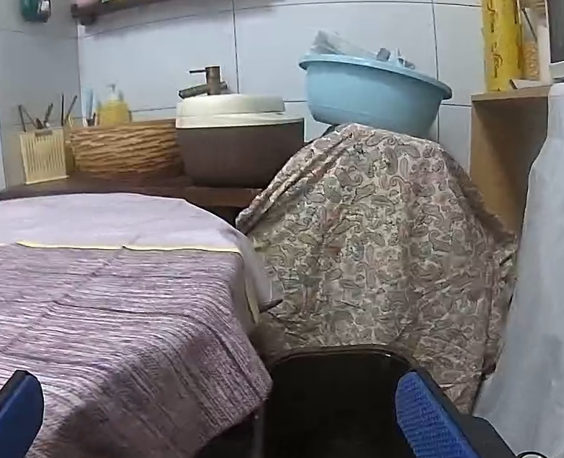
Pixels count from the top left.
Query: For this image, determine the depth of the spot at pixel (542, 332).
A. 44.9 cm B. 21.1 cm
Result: A. 44.9 cm
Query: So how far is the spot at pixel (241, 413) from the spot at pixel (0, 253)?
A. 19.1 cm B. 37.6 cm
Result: B. 37.6 cm
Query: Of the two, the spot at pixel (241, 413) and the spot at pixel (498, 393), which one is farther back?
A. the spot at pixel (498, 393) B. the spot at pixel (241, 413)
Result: A. the spot at pixel (498, 393)
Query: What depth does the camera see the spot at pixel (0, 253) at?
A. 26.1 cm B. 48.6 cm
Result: B. 48.6 cm
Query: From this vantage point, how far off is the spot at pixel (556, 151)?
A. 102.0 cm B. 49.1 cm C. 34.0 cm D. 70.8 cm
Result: B. 49.1 cm
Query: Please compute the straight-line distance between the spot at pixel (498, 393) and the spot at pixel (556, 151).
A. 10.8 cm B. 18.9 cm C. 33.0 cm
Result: C. 33.0 cm
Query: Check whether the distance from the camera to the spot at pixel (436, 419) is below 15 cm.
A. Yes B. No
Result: A. Yes
